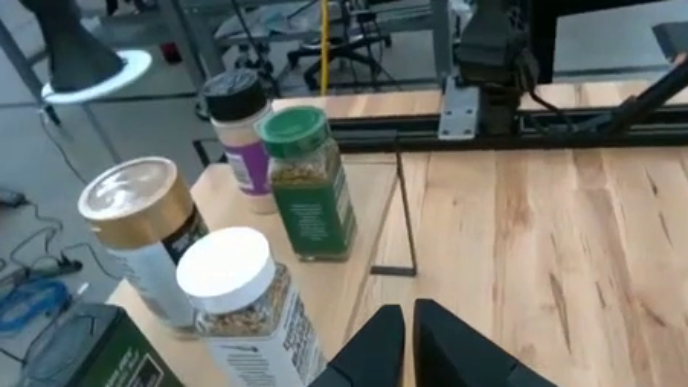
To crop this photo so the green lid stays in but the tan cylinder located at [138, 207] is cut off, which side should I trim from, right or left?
Left
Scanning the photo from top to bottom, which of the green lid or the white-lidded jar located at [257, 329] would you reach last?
The white-lidded jar
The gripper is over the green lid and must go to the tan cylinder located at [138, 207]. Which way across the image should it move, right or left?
Left
